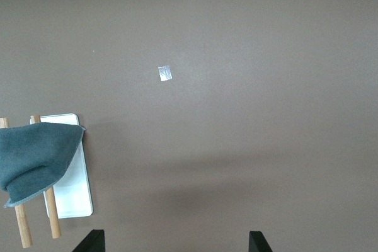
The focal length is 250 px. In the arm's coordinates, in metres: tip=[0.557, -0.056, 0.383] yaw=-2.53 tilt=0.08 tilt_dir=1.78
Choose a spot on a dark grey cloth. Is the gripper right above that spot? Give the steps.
Dark grey cloth: at (31, 156)
Spot straight below the gripper: (194, 142)
Gap right in the image: about -0.283 m
Gap up in the image: about 0.001 m
Image right, in the arm's axes = (cos(yaw), sin(yaw)) = (cos(-2.53), sin(-2.53)) = (-0.819, -0.574)
Image up, in the arm's axes = (-sin(yaw), cos(yaw)) = (0.574, -0.819)
Move = gap right * image right + gap up * image up = -0.283 * (-0.819, -0.574) + 0.001 * (0.574, -0.819) = (0.232, 0.162) m
Target = tip + move = (0.557, -0.056) + (0.232, 0.162) = (0.789, 0.106) m
Length of the move = sqrt(0.232^2 + 0.162^2) = 0.283 m
Lined up (within 0.02 m)? 0.283 >= 0.02, so no
